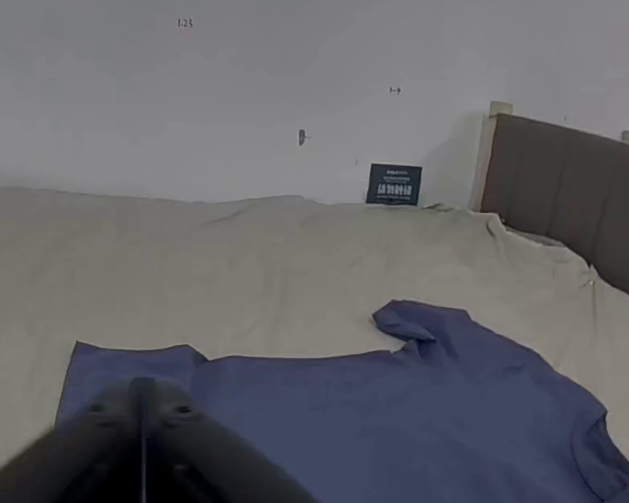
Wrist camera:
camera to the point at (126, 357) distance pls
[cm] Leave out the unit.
48.7
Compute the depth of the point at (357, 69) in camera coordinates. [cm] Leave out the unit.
121.9
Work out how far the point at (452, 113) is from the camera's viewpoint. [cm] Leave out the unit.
135.9
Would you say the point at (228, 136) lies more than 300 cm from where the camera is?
no
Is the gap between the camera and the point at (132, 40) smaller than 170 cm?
yes
